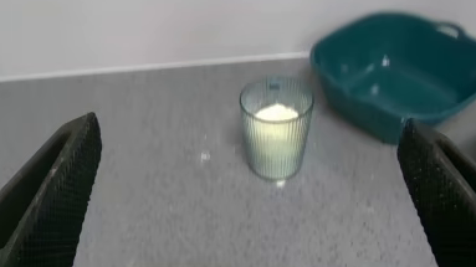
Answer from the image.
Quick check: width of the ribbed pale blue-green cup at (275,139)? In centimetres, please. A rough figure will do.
approximately 7 cm
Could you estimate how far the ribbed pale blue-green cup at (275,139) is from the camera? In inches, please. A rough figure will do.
approximately 18 in
